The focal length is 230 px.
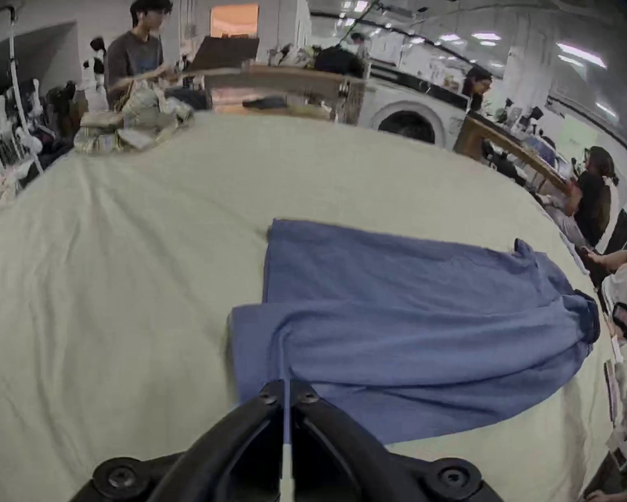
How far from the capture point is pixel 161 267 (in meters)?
0.20

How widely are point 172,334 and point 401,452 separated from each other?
8.22 inches

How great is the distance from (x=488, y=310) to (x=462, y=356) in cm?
9.7

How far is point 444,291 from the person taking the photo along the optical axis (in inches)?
9.78

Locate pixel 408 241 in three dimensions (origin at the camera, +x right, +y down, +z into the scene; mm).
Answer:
(125, -15, 294)

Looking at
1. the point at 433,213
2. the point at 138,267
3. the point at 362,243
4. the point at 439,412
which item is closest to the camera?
the point at 439,412

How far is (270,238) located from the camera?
0.26 m

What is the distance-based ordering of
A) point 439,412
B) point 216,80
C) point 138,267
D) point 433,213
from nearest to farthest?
1. point 439,412
2. point 138,267
3. point 433,213
4. point 216,80

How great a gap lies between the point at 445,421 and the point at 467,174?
2.442 feet

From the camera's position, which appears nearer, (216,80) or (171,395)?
(171,395)

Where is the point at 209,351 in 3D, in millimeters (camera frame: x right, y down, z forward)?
(-81, 79, 160)

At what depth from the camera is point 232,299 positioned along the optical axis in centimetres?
19.7

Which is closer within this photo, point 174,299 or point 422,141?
point 174,299

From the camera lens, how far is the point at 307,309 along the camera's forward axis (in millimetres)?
189

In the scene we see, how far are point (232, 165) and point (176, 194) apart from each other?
0.396 feet

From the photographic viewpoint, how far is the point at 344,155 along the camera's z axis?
19.53 inches

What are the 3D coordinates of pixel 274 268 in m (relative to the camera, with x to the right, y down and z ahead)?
(-0.038, 0.017, 0.228)

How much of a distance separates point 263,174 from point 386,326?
295mm

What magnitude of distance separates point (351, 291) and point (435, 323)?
94 mm

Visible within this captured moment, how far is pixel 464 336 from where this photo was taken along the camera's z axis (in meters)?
0.20

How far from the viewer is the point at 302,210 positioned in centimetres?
31.0

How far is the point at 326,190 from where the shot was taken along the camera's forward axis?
1.176ft

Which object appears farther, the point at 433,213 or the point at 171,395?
the point at 433,213
